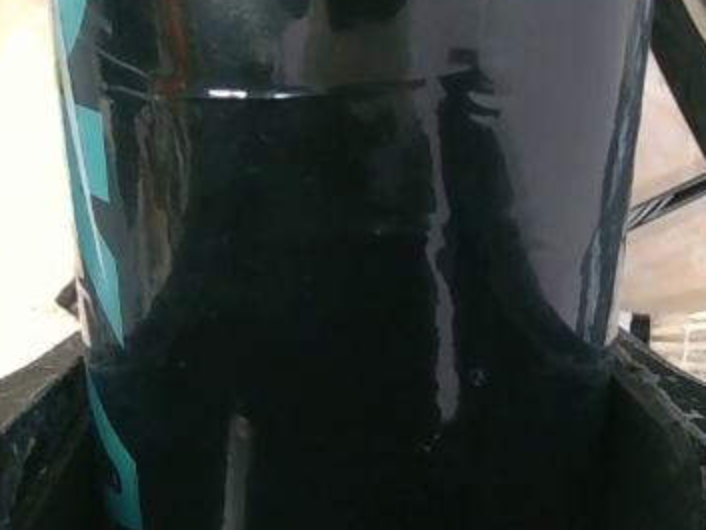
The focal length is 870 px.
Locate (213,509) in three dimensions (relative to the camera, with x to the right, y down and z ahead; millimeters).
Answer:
(-14, 24, 87)

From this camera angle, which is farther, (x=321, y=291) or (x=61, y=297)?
(x=61, y=297)

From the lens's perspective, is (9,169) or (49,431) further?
(9,169)

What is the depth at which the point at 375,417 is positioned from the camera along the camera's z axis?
3.18 inches

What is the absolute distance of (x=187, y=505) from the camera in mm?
89

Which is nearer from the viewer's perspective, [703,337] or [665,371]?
[665,371]

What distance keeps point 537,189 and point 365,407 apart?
2.5 centimetres

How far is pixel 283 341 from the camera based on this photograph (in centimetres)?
7.8

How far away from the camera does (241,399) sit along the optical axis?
0.08 metres

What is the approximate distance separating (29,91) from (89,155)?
10.16 inches

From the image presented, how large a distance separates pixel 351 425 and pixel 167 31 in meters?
0.04

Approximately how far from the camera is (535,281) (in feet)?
0.26

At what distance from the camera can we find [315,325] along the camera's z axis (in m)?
0.08

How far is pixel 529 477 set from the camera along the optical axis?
3.57 inches

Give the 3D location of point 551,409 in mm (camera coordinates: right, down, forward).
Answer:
(20, 15, 89)

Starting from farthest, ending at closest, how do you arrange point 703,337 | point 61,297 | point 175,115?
point 61,297 → point 703,337 → point 175,115

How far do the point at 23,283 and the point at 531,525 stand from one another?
0.812 ft

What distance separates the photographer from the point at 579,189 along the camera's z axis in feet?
0.26

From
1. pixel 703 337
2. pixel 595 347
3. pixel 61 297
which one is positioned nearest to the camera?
pixel 595 347

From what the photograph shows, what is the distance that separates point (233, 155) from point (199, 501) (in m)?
0.04

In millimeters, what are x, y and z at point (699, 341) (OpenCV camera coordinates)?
(109, 24, 270)

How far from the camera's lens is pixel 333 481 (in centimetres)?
8.3
